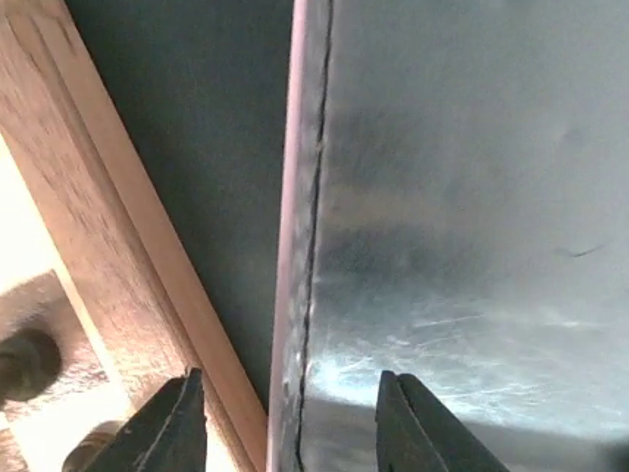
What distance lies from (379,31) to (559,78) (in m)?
0.043

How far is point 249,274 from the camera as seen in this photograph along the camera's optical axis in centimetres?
15.2

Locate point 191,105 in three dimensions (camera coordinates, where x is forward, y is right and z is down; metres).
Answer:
(0.148, -0.032, -0.034)

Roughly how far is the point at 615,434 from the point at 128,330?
0.119 metres

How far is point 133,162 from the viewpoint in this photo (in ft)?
0.464

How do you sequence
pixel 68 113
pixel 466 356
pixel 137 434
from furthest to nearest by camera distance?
pixel 466 356 > pixel 68 113 > pixel 137 434

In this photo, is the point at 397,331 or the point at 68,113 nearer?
the point at 68,113

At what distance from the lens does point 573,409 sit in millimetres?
146

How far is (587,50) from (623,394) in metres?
0.082

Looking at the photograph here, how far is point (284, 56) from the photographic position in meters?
0.144

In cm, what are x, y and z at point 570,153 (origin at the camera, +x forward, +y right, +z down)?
(13.8, 6.0, -1.9)

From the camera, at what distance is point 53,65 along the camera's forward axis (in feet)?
0.418

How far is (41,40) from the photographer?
0.416ft

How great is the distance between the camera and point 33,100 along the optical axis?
0.127 m

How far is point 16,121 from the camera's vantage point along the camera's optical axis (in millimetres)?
128

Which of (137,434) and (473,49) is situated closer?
(137,434)

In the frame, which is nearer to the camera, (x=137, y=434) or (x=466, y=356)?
(x=137, y=434)

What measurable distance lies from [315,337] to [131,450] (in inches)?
3.43

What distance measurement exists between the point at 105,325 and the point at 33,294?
20 millimetres

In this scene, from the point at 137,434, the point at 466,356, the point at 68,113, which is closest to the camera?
the point at 137,434

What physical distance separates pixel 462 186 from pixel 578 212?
2.7cm

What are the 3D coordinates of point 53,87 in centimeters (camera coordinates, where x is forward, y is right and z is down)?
(12.6, -6.0, -3.4)

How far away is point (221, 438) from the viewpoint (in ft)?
0.436
